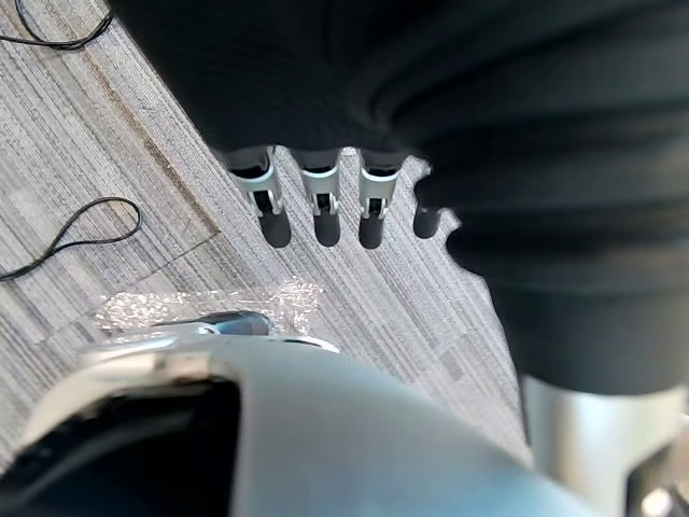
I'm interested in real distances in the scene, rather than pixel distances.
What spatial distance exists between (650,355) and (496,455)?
41 millimetres

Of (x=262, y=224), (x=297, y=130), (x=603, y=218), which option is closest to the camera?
(x=603, y=218)

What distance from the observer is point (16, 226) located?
485 millimetres

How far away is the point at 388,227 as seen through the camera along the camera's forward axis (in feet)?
2.025

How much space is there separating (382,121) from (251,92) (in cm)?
3.1

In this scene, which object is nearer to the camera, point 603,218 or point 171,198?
point 603,218

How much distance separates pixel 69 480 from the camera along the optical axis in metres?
0.094

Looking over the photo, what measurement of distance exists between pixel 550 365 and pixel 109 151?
0.644 meters

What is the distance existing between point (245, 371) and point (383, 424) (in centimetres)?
5.5

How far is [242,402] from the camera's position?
0.110 metres

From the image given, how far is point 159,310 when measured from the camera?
0.537 metres

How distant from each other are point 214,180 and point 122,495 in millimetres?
528

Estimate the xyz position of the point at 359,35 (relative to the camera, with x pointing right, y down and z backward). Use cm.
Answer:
(0.1, -3.9, -5.5)

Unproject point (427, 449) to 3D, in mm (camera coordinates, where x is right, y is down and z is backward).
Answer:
(19, 45, -81)

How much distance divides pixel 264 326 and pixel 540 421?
547 mm

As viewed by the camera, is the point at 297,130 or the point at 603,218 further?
the point at 297,130

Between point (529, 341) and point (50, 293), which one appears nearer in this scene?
point (529, 341)

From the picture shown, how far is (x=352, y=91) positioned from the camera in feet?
0.219

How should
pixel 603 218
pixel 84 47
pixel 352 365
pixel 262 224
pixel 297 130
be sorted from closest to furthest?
pixel 603 218 → pixel 297 130 → pixel 352 365 → pixel 262 224 → pixel 84 47

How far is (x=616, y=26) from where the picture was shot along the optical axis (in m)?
0.041

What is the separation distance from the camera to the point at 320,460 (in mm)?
84

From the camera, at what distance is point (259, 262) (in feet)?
1.867

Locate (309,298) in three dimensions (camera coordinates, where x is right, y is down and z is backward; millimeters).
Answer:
(-80, 55, -591)
